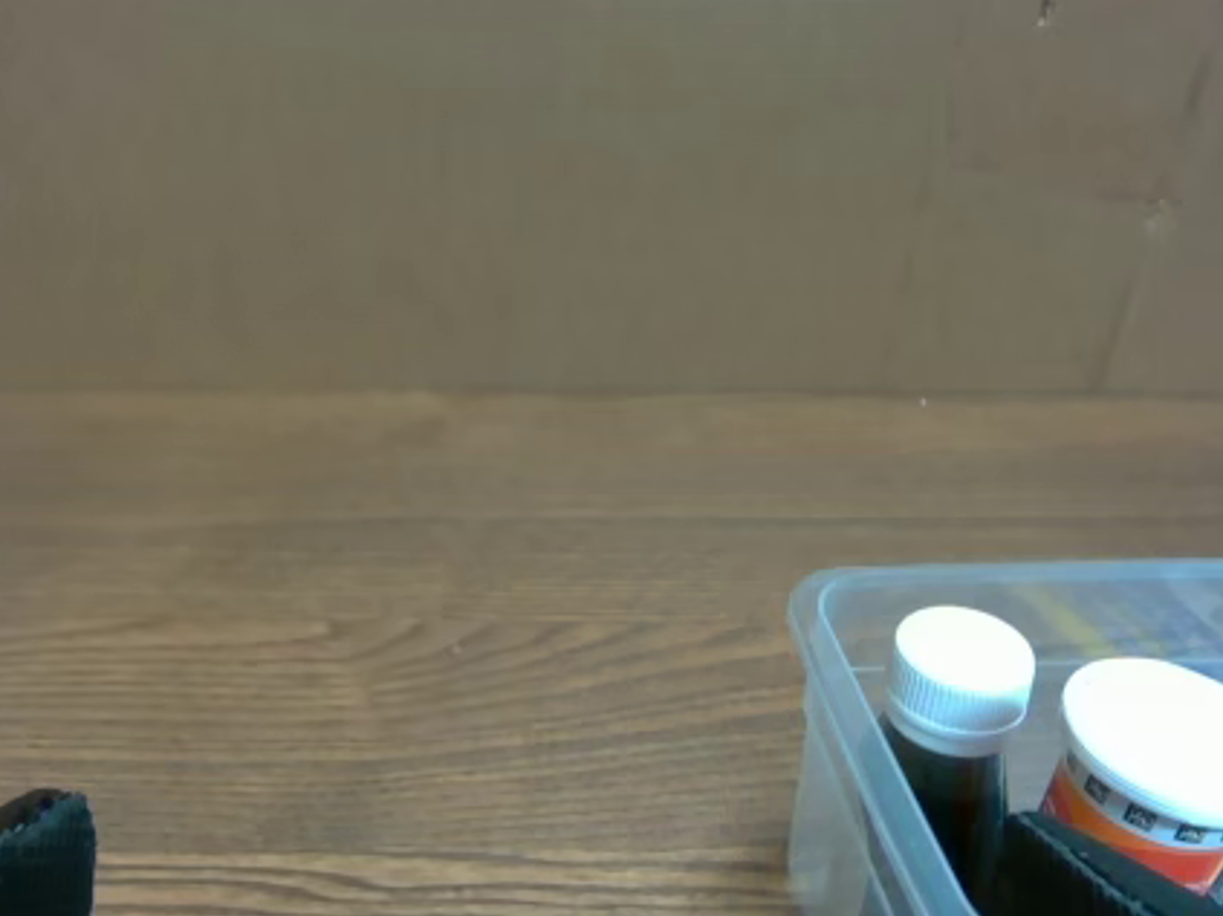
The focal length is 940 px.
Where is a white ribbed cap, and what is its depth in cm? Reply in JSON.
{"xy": [961, 651], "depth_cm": 20.4}
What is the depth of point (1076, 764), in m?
0.152
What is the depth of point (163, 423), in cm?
57.7
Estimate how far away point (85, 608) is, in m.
0.408
